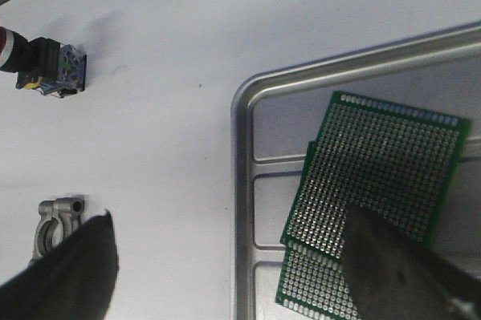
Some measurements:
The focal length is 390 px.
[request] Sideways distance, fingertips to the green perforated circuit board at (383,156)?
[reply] 7.1 cm to the right.
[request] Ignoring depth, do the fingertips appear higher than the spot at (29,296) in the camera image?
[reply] Yes.
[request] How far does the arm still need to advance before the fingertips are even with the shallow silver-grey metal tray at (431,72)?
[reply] 8.2 cm.
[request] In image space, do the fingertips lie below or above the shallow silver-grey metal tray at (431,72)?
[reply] Below.
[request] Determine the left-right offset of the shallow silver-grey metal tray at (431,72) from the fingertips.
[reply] 9.2 cm to the right.
